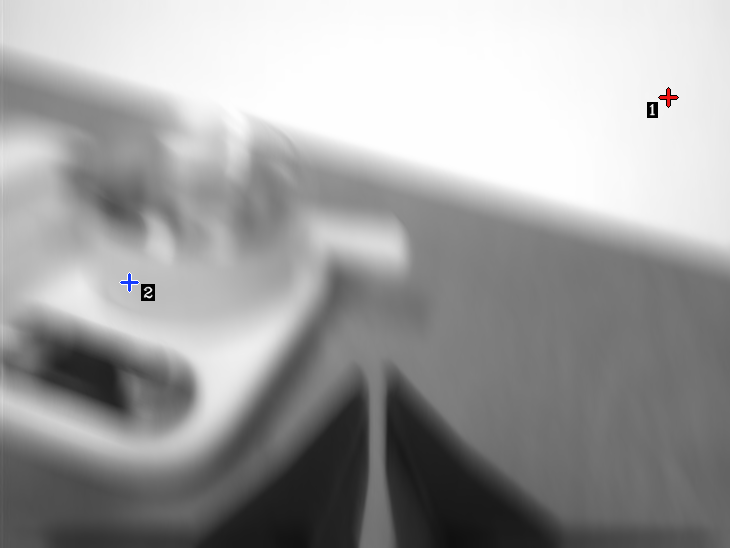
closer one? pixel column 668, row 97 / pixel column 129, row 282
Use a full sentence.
Comparing pixel column 668, row 97 with pixel column 129, row 282, the nearer to the camera is pixel column 129, row 282.

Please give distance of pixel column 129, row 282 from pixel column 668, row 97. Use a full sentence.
The distance separating pixel column 129, row 282 and pixel column 668, row 97 is roughly 65.5 cm.

